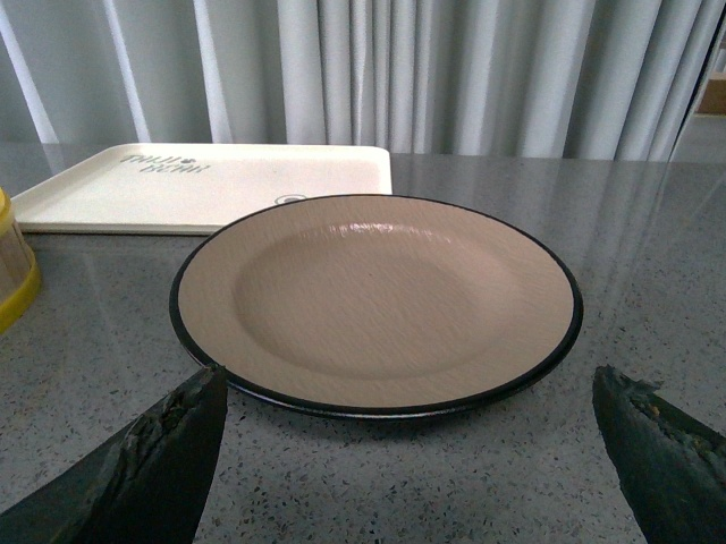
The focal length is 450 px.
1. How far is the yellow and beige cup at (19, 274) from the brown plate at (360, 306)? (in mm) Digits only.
236
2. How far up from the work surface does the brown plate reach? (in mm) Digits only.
50
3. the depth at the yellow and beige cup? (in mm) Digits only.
307
